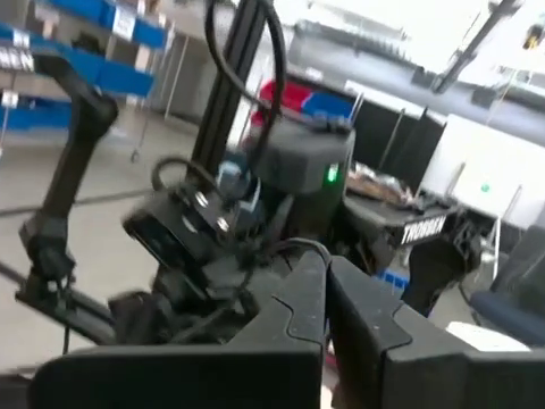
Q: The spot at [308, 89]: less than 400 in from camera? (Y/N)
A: Y
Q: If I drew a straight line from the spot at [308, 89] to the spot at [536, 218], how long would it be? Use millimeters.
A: 3023 mm
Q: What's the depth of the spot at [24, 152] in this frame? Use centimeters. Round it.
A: Maybe 360 cm.
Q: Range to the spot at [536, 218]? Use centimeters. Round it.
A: I'd estimate 401 cm.
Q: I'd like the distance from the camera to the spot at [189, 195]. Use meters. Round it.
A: That's 0.21 m.
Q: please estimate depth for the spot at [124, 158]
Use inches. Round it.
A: I'd say 177 in.
